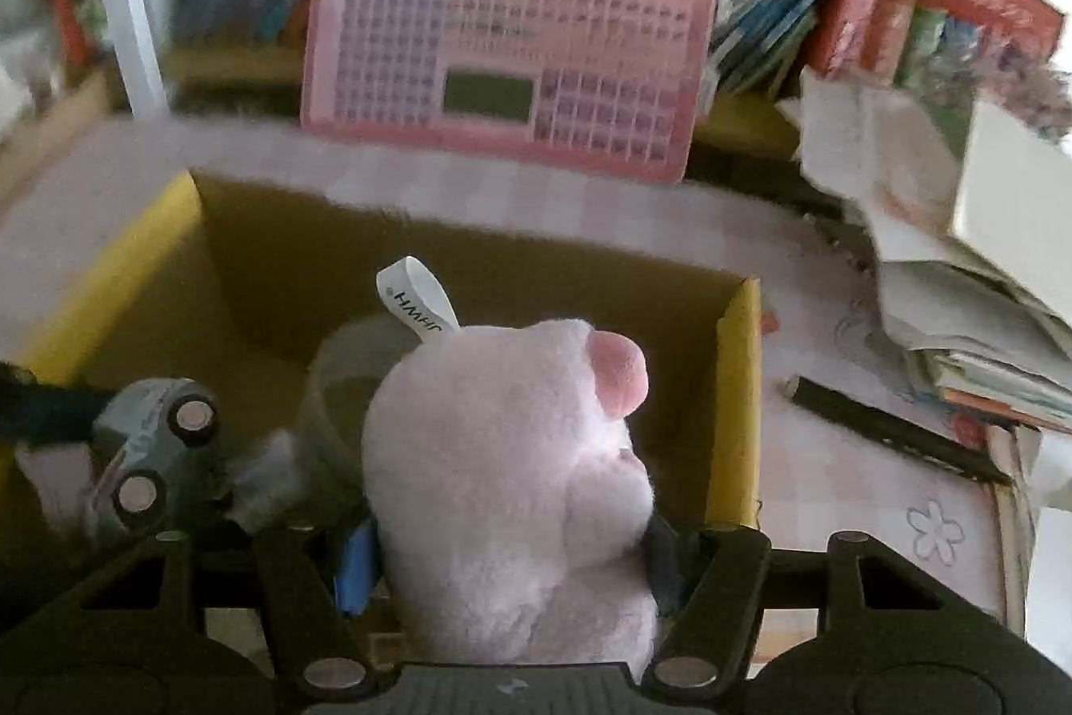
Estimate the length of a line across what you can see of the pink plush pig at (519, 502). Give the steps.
Physical size: about 5.4 cm
Opposite edges: (372, 509), (652, 497)
Size in pixels = sqrt((652 - 372)^2 + (509 - 497)^2) = 280 px
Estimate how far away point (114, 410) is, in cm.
13.9
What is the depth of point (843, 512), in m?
0.260
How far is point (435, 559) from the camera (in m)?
0.106
